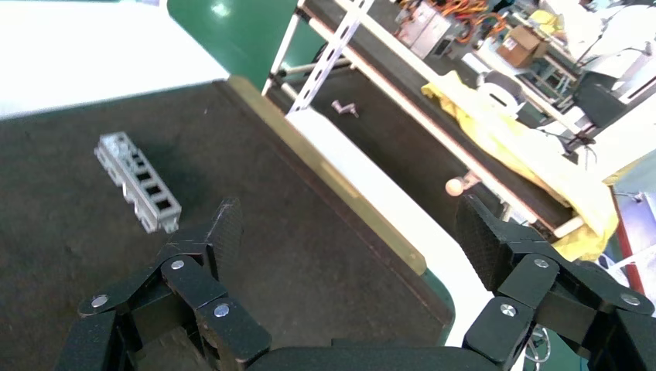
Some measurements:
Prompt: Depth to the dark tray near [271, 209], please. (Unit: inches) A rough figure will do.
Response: 17 inches, roughly.

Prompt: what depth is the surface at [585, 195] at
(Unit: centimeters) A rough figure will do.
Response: Depth: 86 centimeters.

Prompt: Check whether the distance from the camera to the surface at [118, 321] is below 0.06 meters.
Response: no

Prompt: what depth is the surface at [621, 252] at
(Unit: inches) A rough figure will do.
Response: Depth: 124 inches.

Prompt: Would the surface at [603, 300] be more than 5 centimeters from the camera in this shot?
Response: yes

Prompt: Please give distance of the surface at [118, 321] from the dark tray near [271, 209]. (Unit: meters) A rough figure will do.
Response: 0.34 meters or so.

